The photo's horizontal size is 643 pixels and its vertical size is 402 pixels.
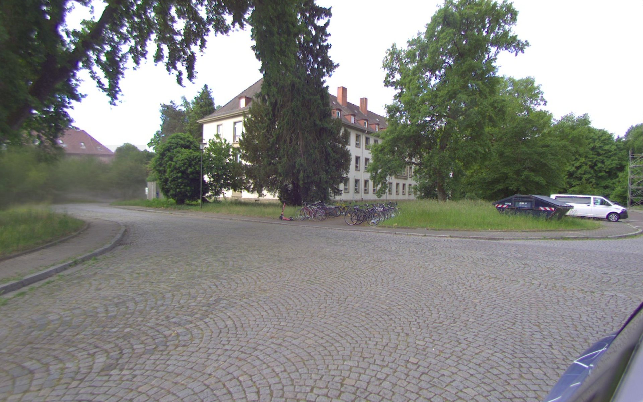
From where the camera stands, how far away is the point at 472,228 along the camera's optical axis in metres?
15.5

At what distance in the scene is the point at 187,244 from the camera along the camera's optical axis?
10019mm

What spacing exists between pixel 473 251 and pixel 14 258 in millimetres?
10912

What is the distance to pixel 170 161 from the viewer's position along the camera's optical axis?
96.2ft

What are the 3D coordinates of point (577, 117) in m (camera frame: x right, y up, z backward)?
(39.42, 11.59, -50.35)

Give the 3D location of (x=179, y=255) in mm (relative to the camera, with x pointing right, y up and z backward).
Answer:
(-3455, -1397, -8350)

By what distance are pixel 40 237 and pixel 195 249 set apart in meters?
4.44

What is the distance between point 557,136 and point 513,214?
1438 inches

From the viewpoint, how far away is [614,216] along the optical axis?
84.1 feet

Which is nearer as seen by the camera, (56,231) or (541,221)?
(56,231)

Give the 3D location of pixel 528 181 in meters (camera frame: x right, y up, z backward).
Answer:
(29.39, 2.16, -46.21)

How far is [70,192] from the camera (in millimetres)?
51365

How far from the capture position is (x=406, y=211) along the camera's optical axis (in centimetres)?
1729

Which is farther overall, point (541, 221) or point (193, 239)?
point (541, 221)

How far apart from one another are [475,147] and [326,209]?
2000cm

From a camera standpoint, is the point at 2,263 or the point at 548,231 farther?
the point at 548,231

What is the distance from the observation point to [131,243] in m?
10.7

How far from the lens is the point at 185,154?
29256 mm

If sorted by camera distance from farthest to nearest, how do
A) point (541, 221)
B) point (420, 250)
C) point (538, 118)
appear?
point (538, 118) > point (541, 221) > point (420, 250)

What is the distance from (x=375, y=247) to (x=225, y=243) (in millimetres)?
4524

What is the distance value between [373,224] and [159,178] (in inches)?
867

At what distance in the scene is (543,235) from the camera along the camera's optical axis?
14.0 m

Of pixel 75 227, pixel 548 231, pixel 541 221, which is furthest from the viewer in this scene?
pixel 541 221
